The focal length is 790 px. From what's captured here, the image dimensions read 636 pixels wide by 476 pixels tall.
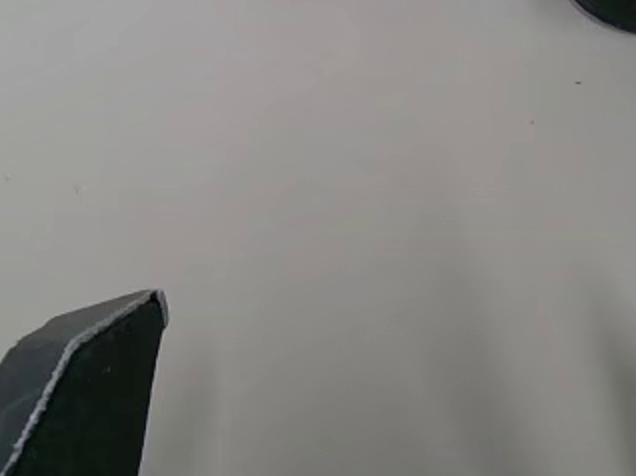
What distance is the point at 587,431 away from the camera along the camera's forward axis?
13.4cm

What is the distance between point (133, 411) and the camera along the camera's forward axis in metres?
0.088

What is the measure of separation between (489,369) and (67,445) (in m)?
0.092

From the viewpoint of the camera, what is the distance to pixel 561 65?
7.75 inches

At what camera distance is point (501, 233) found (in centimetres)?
16.3

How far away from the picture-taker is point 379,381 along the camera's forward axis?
0.484 feet

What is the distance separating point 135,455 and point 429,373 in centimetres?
7.2

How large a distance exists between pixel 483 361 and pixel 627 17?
0.106m

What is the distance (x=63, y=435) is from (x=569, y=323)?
4.10 inches

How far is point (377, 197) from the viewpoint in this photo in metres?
0.177

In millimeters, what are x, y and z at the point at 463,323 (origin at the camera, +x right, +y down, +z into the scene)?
(28, 17, 152)

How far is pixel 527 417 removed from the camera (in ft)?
0.451

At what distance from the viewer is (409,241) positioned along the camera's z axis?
0.167 m

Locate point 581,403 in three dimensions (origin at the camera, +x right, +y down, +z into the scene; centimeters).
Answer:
(4.7, 2.9, 13.7)

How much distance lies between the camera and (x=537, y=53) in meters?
0.201

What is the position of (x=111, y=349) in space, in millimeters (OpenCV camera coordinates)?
(-21, 12, 83)
